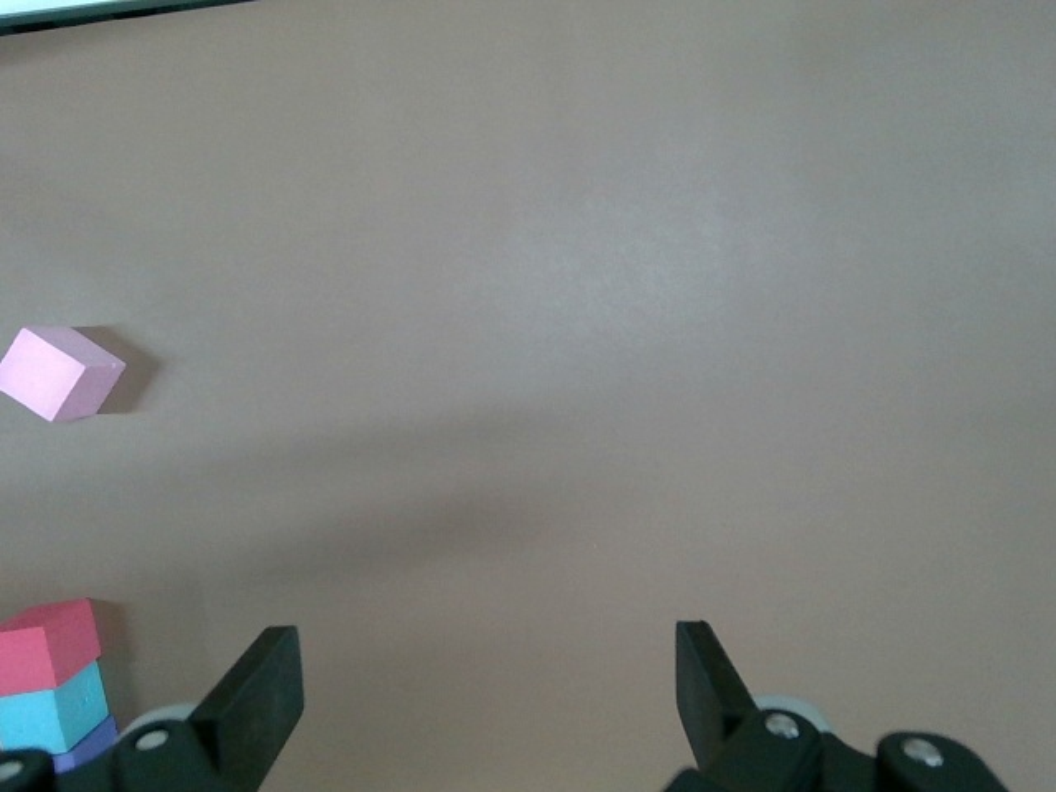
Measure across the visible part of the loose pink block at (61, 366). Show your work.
Actual span: about 8.2 cm
Opposite edges: (32, 412), (82, 334)
Span in the image = sqrt((82 - 32)^2 + (412 - 334)^2) = 93 px
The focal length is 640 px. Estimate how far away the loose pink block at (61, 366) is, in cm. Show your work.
Depth = focal length * actual span / span in the image = 640 * 8.2 / 93 = 56.4 cm
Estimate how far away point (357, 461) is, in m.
0.614
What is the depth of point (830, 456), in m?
0.615
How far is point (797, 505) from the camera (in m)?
0.619
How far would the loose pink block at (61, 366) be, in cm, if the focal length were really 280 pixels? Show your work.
Depth = focal length * actual span / span in the image = 280 * 8.2 / 93 = 24.7 cm
